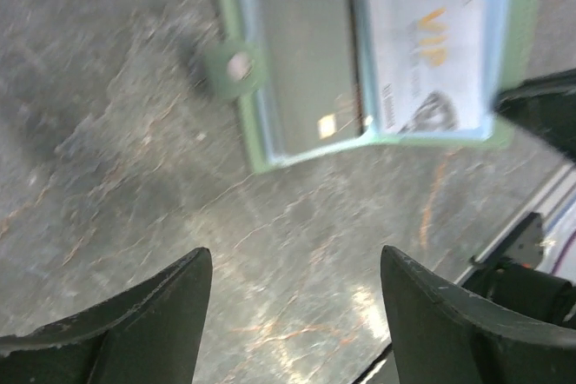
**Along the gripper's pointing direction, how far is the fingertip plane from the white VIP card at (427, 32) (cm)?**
10.5

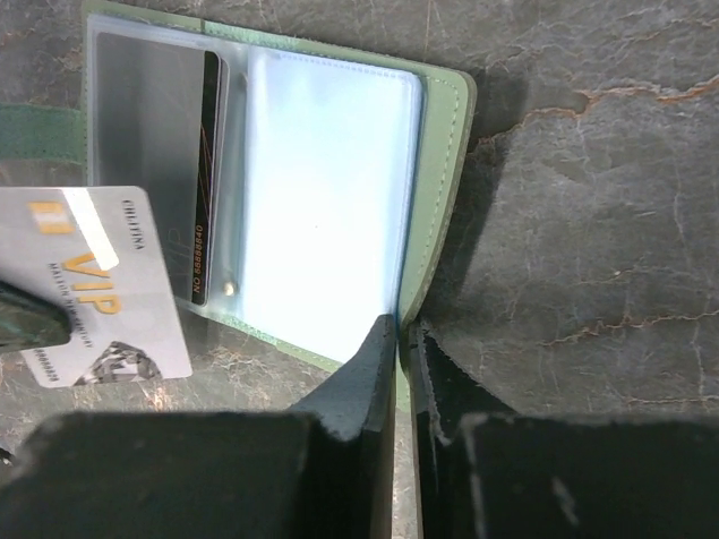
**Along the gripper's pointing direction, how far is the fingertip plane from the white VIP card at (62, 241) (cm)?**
1.9

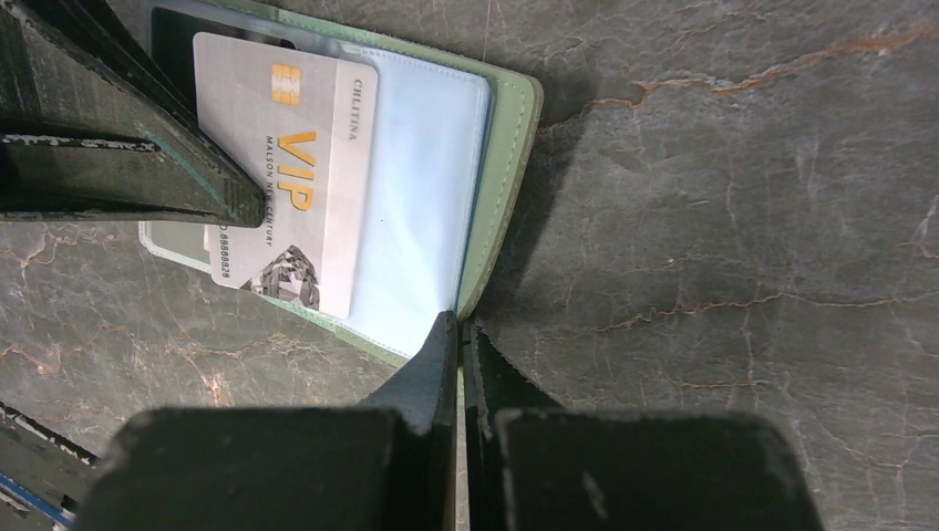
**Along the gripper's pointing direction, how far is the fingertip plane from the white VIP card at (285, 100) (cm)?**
4.9

